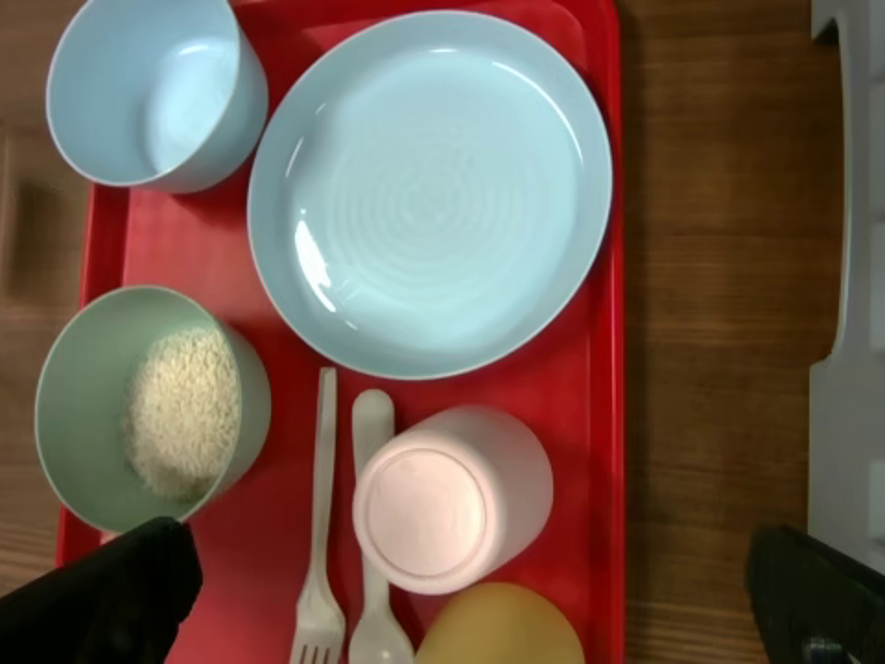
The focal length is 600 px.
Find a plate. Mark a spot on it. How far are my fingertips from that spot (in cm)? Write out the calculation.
Where the fingertips would meet: at (470, 549), depth ~ 9.5 cm
Plate: at (430, 190), depth ~ 31.1 cm
Ahead = object depth - fingertip depth = 31.1 - 9.5 = 21.6 cm
Right of the fingertips ~ -2.1 cm
Down from the fingertips ~ -10.7 cm
Total distance = sqrt(ahead**2 + right**2 + down**2) = sqrt(21.6**2 + (-2.1)**2 + (-10.7)**2) = 24.2 cm
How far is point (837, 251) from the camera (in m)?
0.27
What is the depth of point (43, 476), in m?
0.35
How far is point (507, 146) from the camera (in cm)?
30.4
